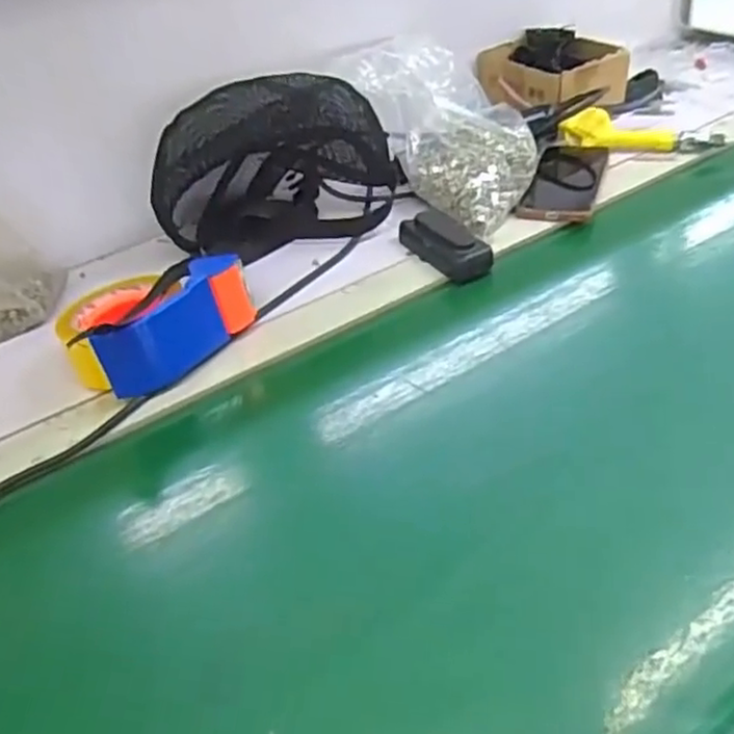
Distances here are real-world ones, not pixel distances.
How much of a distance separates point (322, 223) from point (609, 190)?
0.319 m

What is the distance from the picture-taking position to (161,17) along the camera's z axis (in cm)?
87.7

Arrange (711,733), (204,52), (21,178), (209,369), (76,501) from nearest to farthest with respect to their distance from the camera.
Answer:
(711,733) → (76,501) → (209,369) → (21,178) → (204,52)

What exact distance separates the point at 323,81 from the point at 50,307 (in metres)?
0.345

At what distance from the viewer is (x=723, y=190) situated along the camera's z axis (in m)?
0.882

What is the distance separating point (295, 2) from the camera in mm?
1012

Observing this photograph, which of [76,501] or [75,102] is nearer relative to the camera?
[76,501]

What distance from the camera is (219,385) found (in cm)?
62.2

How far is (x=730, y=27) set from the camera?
3.718 ft

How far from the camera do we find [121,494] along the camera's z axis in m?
0.572

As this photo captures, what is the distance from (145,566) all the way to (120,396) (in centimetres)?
14.1

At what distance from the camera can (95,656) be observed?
55.3 centimetres

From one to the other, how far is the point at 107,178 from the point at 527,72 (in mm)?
528

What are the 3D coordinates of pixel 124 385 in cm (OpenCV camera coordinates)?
(-19.3, 1.4, 57.2)

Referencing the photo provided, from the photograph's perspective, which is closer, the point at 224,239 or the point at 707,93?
the point at 224,239

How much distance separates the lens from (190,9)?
0.910 meters

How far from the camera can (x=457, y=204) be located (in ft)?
2.461

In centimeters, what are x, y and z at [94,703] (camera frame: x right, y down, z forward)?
(-20.8, 25.6, 54.9)

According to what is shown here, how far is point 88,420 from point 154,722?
249 millimetres

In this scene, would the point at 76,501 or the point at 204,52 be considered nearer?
the point at 76,501

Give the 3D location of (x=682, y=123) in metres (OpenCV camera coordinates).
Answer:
(0.411, -0.318, 0.939)

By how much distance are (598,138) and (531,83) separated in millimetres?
111

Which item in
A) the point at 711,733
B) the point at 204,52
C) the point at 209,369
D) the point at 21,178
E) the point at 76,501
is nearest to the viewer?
the point at 711,733
